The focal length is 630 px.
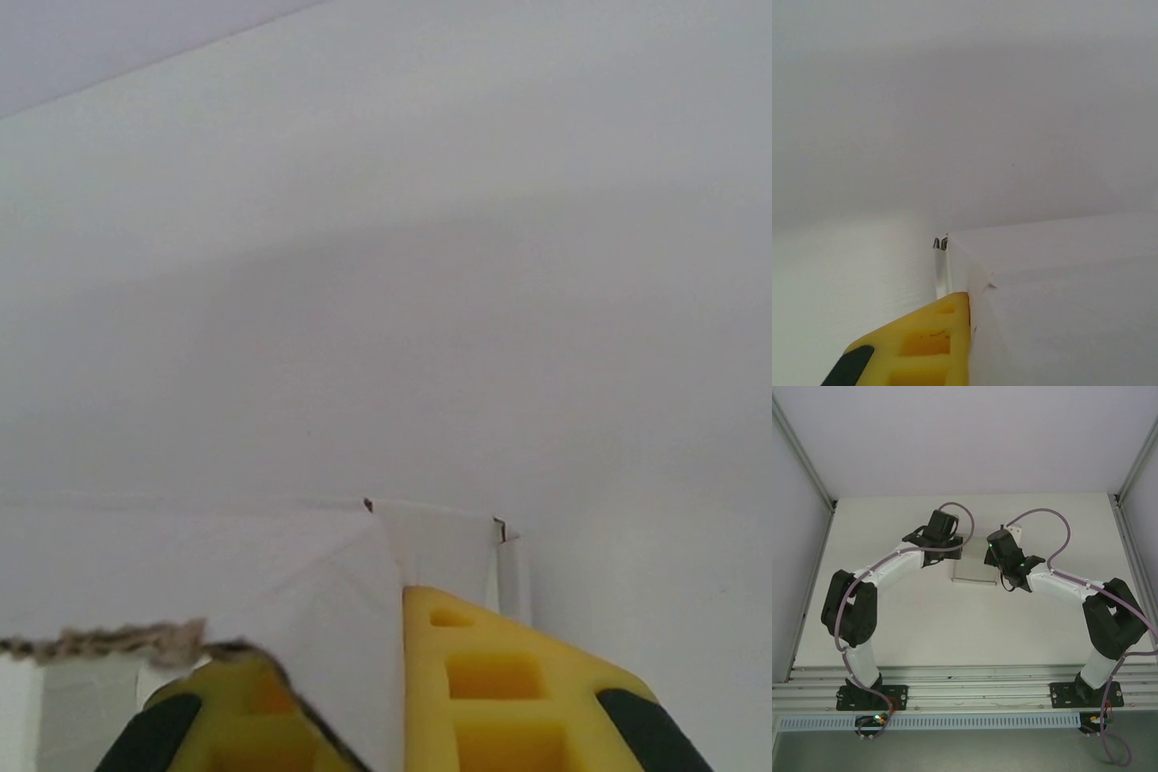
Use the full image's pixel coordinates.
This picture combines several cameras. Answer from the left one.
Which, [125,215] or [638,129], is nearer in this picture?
[638,129]

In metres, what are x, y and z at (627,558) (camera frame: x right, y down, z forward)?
(0.079, 0.056, 0.203)

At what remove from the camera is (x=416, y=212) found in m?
0.289

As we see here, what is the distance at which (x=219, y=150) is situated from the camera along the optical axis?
35.0 centimetres

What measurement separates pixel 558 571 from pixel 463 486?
0.044 metres

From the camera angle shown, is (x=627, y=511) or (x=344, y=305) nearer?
(x=627, y=511)

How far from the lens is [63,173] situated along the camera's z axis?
0.384 m

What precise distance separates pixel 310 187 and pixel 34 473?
0.191 metres

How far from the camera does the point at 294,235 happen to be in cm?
30.5

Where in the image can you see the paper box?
(328, 603)

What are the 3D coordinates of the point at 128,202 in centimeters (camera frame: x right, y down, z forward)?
(-14.6, -10.4, 35.5)

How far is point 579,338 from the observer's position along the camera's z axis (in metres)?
0.240

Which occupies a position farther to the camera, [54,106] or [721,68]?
[54,106]

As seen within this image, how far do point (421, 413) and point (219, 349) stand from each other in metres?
0.104

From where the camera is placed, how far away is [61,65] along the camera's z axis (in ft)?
1.296

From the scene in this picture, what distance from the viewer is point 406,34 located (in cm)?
34.5

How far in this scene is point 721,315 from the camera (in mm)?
227

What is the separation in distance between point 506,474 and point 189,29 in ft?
1.113
